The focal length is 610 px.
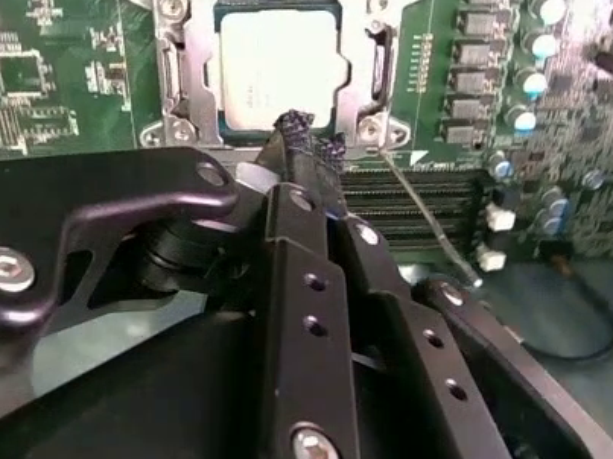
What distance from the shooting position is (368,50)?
8.13 inches

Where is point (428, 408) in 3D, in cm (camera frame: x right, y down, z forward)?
(1.6, 2.3, 8.1)

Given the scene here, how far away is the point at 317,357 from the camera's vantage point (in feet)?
0.253

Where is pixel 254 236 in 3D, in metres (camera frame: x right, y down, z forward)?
(-0.010, 0.001, 0.113)

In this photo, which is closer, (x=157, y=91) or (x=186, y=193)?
(x=186, y=193)

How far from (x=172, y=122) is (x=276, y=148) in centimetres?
8.0

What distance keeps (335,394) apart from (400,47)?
0.166m

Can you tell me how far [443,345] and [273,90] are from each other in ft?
0.445

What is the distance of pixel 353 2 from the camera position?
19.6 cm

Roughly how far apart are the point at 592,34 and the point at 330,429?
0.201 meters

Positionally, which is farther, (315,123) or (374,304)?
(315,123)

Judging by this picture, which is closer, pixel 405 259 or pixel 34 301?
pixel 34 301

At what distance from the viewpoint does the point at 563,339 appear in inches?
9.42

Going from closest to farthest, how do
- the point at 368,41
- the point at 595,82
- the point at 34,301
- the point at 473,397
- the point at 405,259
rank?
the point at 34,301, the point at 473,397, the point at 368,41, the point at 595,82, the point at 405,259

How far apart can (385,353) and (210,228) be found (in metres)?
0.036

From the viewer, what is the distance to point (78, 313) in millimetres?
94

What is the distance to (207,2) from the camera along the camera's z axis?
19.2 centimetres

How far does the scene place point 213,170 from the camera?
0.368 feet

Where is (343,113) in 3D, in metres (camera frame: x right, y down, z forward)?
(0.013, -0.042, 0.217)

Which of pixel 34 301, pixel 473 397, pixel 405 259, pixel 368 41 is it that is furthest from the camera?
pixel 405 259

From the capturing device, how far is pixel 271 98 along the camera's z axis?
0.695ft

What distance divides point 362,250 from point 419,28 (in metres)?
0.121

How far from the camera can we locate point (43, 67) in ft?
0.673
